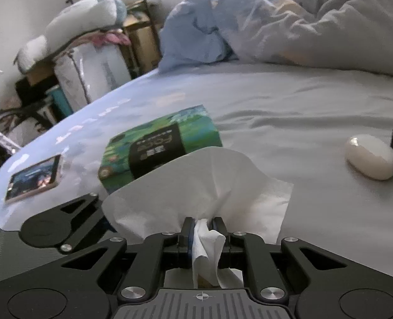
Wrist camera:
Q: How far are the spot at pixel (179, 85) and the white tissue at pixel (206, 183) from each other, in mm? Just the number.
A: 549
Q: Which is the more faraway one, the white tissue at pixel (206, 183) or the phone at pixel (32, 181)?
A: phone
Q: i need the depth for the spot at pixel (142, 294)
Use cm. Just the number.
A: 5.3
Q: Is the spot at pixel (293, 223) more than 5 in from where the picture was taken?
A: yes
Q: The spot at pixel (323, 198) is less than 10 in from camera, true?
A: yes
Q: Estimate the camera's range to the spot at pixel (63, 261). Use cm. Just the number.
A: 6.4
